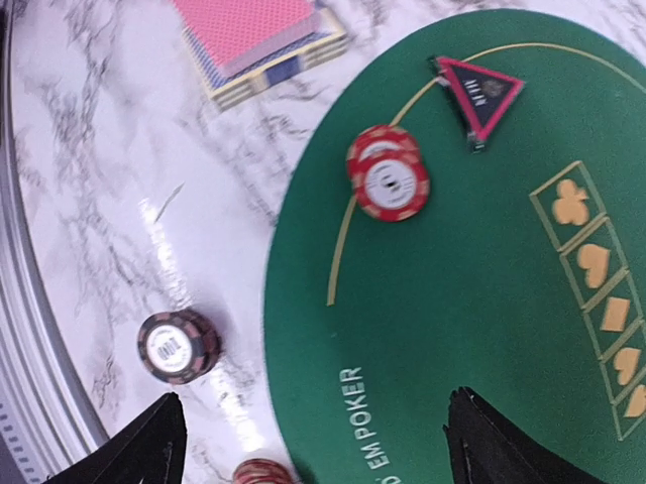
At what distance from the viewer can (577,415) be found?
17.8 centimetres

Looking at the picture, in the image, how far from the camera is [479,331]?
18.6 centimetres

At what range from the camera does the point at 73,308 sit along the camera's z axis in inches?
7.73

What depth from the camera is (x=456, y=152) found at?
0.196 m

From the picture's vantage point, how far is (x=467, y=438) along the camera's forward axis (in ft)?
0.261

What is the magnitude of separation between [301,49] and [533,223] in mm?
178

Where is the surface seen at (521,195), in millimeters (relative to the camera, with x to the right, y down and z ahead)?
(130, -28, 192)

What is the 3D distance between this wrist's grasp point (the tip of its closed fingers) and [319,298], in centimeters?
9.9

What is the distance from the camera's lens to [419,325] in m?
0.188

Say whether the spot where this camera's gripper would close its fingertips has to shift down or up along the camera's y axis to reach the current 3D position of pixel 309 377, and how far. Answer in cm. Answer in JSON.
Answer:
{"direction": "down", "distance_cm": 2.6}

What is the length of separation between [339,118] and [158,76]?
131 millimetres

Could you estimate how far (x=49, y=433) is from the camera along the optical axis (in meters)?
0.191

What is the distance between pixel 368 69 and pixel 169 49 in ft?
0.468

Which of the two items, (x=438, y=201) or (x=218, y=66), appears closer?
(x=218, y=66)

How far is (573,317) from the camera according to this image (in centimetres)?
18.4

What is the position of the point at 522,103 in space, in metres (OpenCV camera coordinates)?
(0.142, -0.094, 0.197)

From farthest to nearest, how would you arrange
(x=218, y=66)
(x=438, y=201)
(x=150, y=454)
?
1. (x=438, y=201)
2. (x=218, y=66)
3. (x=150, y=454)

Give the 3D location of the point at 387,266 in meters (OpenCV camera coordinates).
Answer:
(0.040, 0.015, 0.191)

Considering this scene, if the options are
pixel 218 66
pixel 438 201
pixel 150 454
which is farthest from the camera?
pixel 438 201

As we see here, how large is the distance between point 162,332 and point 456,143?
0.201 meters

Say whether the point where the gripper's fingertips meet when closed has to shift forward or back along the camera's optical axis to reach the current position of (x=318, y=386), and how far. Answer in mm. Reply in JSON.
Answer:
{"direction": "forward", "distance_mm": 93}

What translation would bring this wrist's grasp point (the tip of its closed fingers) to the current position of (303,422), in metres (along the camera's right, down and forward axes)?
(-0.008, 0.056, 0.091)

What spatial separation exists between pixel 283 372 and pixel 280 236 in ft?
0.255

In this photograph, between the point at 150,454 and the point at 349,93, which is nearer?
the point at 150,454

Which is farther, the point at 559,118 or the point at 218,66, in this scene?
the point at 559,118

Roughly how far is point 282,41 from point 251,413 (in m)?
0.219

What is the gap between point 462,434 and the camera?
82 mm
